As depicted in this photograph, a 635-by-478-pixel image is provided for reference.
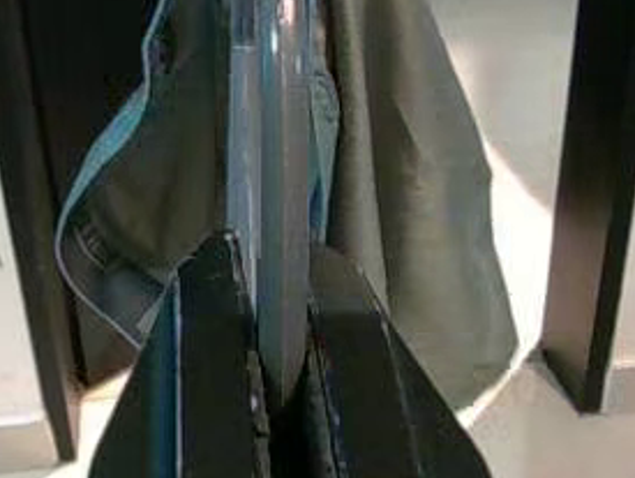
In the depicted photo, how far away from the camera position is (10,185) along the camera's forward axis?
1070 millimetres

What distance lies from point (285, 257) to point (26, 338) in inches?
46.28

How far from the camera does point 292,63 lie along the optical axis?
0.264ft

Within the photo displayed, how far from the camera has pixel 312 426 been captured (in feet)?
0.244

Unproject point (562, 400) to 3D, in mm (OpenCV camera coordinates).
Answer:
(318, 208, 1337)

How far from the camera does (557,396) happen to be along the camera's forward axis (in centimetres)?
134.5

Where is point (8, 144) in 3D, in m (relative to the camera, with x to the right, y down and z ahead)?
(-0.356, -0.109, 1.040)

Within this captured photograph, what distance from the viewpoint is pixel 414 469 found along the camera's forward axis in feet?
0.237

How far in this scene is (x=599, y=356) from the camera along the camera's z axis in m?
1.264

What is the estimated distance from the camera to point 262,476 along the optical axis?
70mm

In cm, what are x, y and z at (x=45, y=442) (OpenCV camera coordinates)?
(-36.9, 27.3, 126.6)

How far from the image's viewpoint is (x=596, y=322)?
123.7 cm

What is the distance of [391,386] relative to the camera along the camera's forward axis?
0.078 meters

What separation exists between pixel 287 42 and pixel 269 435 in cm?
3.3
